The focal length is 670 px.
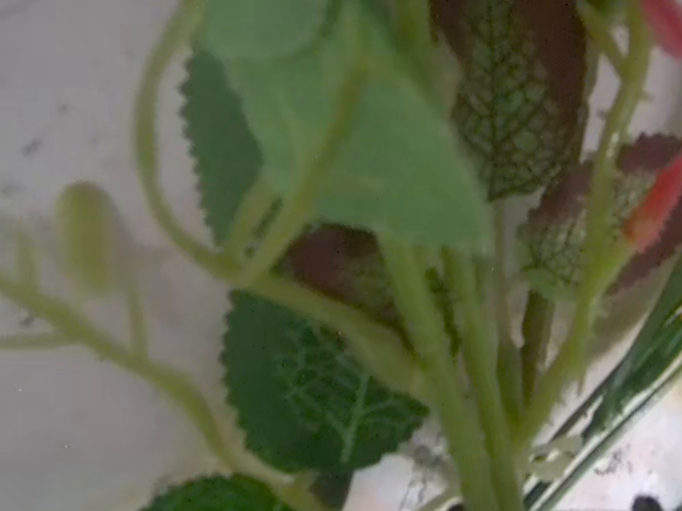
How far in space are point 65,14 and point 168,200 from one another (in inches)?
0.85

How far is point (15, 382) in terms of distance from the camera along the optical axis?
0.094 metres

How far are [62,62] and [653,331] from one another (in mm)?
89

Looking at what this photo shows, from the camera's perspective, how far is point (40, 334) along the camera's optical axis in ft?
0.304

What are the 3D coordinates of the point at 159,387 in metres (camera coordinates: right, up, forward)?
(-0.020, -0.014, 0.097)

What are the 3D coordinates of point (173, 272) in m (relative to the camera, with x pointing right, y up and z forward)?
(-0.019, -0.001, 0.094)

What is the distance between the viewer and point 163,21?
0.083 meters

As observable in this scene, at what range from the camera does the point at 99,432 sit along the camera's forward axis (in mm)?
99

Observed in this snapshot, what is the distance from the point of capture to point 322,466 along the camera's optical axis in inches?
3.68

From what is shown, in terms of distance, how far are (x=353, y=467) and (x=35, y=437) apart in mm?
36

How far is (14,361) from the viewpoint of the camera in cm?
9.3

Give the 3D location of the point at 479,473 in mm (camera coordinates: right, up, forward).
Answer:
(18, -26, 90)

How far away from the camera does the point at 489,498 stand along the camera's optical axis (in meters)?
0.092

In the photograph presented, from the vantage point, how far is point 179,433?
0.101 metres

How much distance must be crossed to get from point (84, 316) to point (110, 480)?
0.021m

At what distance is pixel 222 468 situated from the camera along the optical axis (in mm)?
104
